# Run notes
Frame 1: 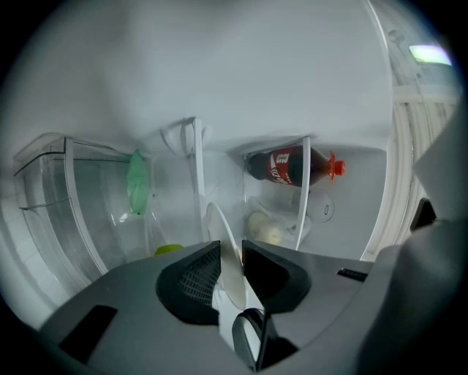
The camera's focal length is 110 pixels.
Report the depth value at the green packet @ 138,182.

Roughly 8.9 inches

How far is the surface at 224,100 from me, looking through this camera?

Roughly 3.2 inches

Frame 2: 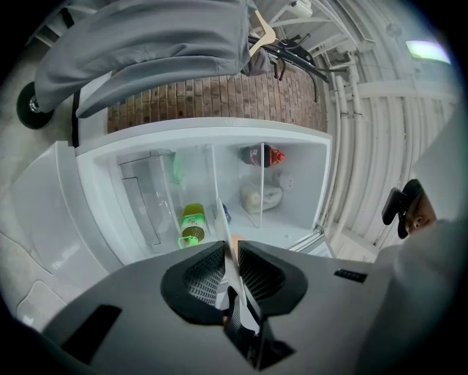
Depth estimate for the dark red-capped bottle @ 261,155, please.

Roughly 17.1 inches

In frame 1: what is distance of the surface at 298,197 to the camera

Roughly 16.4 inches

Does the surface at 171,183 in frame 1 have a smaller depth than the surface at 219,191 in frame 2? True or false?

True

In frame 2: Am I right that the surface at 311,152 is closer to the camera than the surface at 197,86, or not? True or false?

True

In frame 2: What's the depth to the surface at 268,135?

Roughly 10.1 inches

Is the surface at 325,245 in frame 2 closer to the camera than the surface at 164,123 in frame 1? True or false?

False

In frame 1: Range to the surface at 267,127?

Roughly 5.9 inches

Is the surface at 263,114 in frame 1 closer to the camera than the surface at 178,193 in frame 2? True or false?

True

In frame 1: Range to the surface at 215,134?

Roughly 6.9 inches

